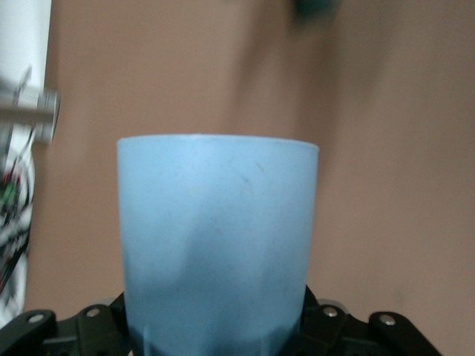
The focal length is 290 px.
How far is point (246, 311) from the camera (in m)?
0.091
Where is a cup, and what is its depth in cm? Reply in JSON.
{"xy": [217, 207], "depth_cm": 8.4}
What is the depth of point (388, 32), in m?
0.388
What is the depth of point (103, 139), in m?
0.509
